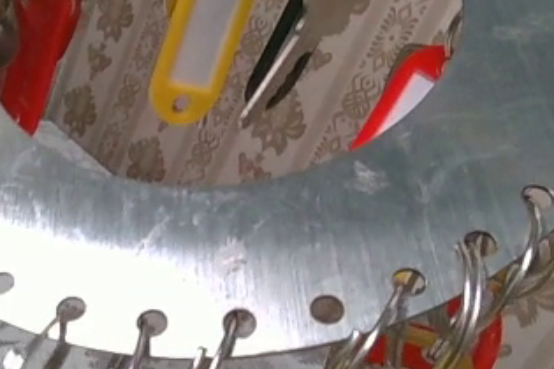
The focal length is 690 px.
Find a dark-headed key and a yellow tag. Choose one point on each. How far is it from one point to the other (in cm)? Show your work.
Dark-headed key: pixel (291, 39), depth ≈ 17.5 cm
Yellow tag: pixel (204, 28), depth ≈ 18.5 cm
Offset across the image ≈ 2.2 cm
Depth offset = 18.5 - 17.5 = 1.0 cm
Distance = sqrt(offset across the image^2 + depth offset^2) = sqrt(2.2^2 + 1.0^2) = 2.4 cm
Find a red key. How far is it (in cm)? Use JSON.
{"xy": [43, 13], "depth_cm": 16.3}
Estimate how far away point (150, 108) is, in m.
0.827
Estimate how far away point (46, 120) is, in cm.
96.2
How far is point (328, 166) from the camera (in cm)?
9.9
